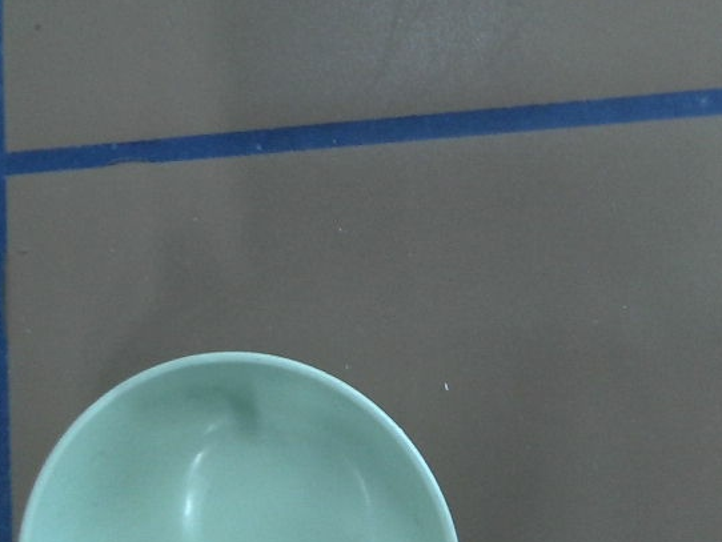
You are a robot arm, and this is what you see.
pixel (581, 440) depth from viewpoint: 9.0 in.
point-to-point distance pixel (161, 145)–pixel (720, 380): 9.1 in.
pixel (161, 145) camera depth: 9.9 in.
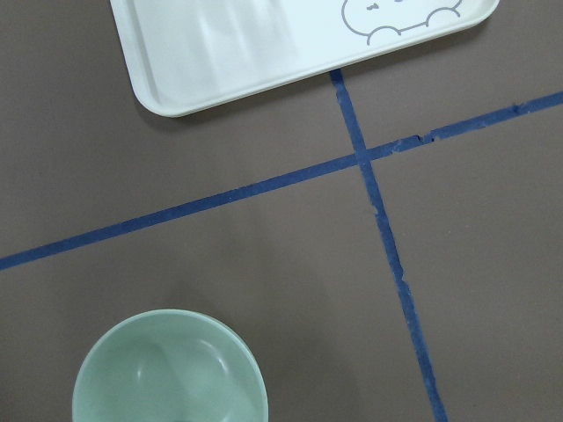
pixel (25, 32) depth from viewpoint: 14.2 in.
point-to-point distance pixel (280, 385)–pixel (53, 325): 7.8 in.
pixel (220, 162) camera depth: 13.5 in.
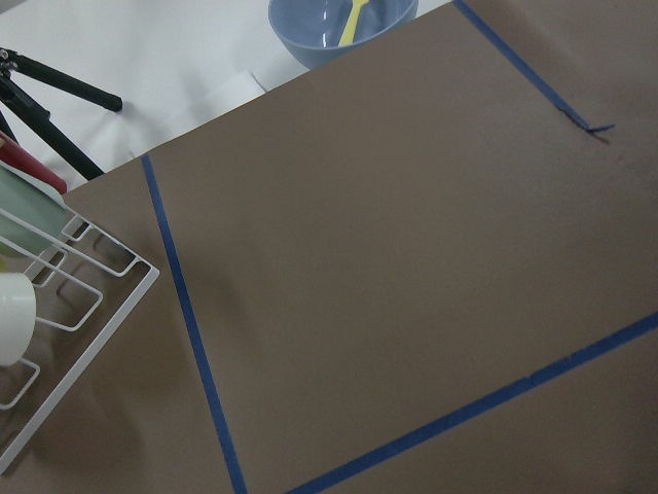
pixel (594, 345) depth from viewpoint: 13.9 in.
point-to-point distance pixel (105, 186)–pixel (594, 345): 19.9 in.
pixel (105, 186) camera depth: 21.2 in.
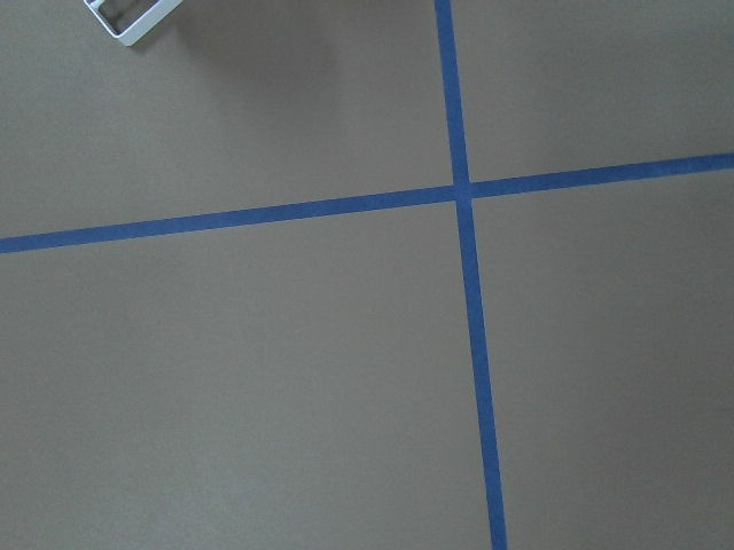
pixel (590, 482) depth from viewpoint: 13.3 in.
point-to-point distance pixel (328, 284)–pixel (590, 482): 8.2 in.
pixel (498, 481) camera depth: 13.5 in.
